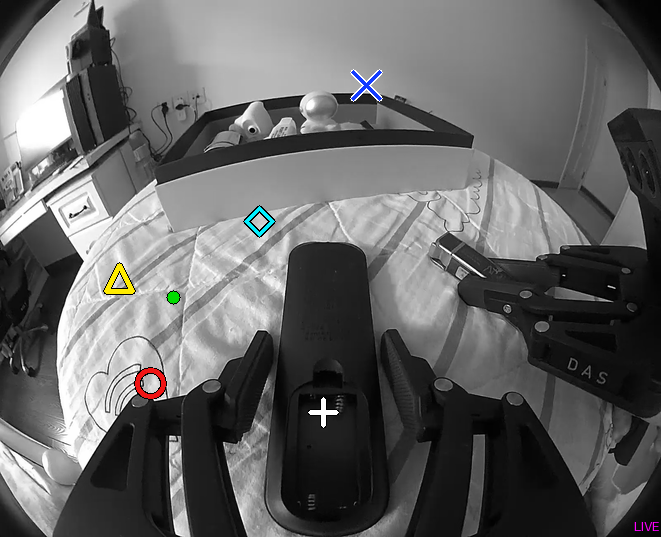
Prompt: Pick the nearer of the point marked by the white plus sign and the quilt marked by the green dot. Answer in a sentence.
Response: The point marked by the white plus sign is the nearer one.

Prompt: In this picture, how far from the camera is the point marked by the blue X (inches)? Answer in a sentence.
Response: It's roughly 41.1 inches from the lens.

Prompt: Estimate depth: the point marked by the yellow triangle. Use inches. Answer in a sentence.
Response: The depth is 5.6 inches.

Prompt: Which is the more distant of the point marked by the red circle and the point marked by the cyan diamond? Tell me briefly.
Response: the point marked by the cyan diamond

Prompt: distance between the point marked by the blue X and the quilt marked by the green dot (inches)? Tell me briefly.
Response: Looks like 54.0 inches.

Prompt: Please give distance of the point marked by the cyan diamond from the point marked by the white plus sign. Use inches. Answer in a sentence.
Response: I get 5.5 inches.

